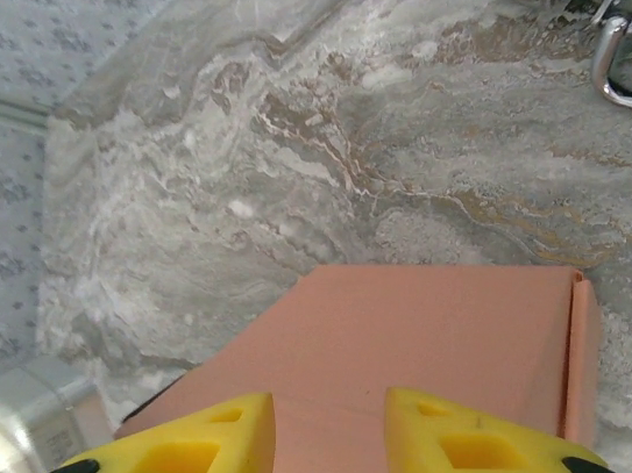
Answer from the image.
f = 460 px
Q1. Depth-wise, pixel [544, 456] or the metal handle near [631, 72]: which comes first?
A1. Pixel [544, 456].

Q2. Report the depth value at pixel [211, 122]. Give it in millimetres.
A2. Approx. 422 mm.

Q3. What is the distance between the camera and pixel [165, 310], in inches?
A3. Approx. 17.1 in.

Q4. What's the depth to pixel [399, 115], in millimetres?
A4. Approx. 290 mm.

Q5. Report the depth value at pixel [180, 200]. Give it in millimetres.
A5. Approx. 440 mm.

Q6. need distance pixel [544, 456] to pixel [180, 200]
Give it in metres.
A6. Approx. 0.416 m.

